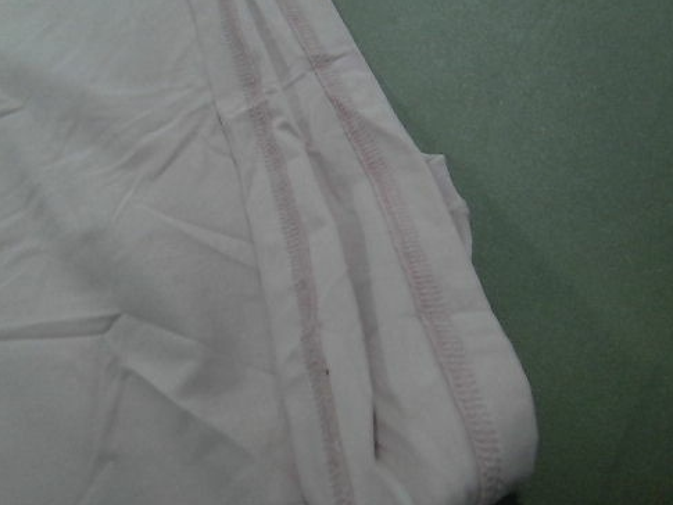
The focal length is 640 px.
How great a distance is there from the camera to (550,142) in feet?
0.74

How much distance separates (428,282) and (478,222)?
4.2 centimetres

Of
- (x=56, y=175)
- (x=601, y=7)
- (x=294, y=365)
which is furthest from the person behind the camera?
(x=56, y=175)

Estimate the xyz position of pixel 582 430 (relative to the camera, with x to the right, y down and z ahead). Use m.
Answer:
(0.074, 0.054, 0.194)

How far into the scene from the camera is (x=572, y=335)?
20.3 centimetres

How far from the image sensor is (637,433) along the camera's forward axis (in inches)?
7.50

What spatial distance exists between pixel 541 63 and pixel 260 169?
0.11 metres

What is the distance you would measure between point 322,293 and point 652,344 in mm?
101

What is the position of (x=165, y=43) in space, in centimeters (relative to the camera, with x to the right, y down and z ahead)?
(-7.3, -9.0, 27.6)

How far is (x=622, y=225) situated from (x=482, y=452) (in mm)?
93

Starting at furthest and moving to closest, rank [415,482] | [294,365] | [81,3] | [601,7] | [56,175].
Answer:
1. [81,3]
2. [56,175]
3. [601,7]
4. [294,365]
5. [415,482]

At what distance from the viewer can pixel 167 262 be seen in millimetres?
241

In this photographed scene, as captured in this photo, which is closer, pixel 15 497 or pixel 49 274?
pixel 15 497

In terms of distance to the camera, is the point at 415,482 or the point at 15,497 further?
the point at 15,497

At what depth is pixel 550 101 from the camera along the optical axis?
0.23 metres

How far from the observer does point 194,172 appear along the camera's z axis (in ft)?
0.82

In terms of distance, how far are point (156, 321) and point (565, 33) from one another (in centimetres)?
18.1

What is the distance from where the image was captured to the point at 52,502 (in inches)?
8.60

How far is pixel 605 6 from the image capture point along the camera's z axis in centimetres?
23.7

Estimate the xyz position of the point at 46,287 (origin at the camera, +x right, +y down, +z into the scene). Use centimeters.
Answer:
(-11.4, 1.4, 24.8)

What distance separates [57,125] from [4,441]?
0.435 feet

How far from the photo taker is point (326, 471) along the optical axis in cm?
17.0

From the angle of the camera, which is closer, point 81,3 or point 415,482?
point 415,482
